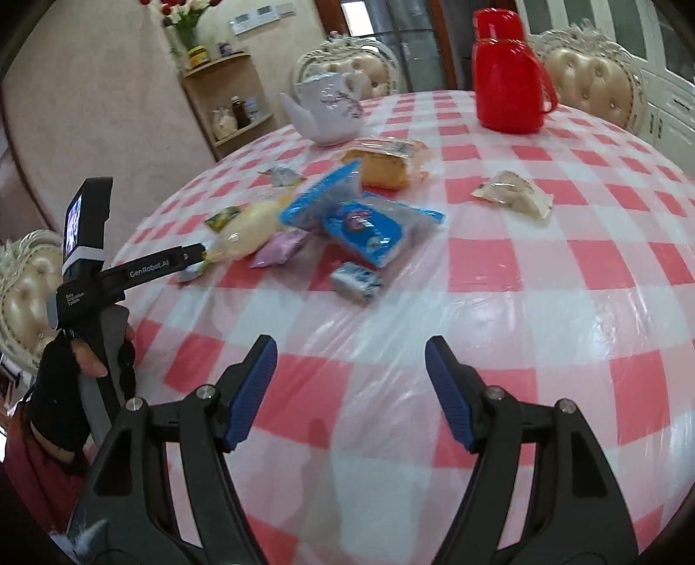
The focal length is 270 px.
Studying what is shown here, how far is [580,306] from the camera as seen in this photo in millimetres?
139

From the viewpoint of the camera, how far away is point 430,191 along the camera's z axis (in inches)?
11.34

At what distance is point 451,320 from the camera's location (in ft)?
0.555

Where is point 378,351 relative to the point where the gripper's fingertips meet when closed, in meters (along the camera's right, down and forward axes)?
(0.016, 0.016, 0.039)

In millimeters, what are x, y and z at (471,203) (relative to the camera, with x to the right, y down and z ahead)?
(125, -71, 254)

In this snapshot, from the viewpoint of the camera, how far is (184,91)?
81.6 cm

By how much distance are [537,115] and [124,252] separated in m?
0.943

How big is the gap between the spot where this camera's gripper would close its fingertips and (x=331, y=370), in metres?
0.049

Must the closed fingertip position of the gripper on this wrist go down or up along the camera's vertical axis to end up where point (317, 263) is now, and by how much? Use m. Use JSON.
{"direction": "up", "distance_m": 0.045}

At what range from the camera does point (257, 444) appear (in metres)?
0.137

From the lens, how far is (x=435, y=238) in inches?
9.05

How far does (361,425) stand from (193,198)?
630 mm

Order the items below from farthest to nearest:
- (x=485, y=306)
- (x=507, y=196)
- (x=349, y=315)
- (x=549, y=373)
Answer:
(x=507, y=196)
(x=349, y=315)
(x=485, y=306)
(x=549, y=373)

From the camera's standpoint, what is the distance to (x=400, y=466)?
0.112m

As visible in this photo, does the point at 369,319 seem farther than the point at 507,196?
No

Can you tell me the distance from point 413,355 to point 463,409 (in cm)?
8.9

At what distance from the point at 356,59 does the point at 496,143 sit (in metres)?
1.183

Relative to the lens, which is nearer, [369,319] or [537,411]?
[537,411]

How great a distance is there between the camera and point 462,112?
0.521 m

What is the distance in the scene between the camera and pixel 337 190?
0.221 meters

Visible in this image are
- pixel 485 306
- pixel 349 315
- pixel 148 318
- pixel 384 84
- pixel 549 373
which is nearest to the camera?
pixel 549 373

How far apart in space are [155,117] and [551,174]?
4.229 ft

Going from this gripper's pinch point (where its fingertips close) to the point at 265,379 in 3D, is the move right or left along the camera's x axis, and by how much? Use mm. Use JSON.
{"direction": "left", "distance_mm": 37}

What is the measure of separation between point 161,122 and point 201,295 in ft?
3.389

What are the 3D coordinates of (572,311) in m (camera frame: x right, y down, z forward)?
(0.156, 0.028, 0.139)

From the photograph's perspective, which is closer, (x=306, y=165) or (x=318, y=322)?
(x=318, y=322)

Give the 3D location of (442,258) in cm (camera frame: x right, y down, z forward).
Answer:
(7.4, -1.1, 21.0)
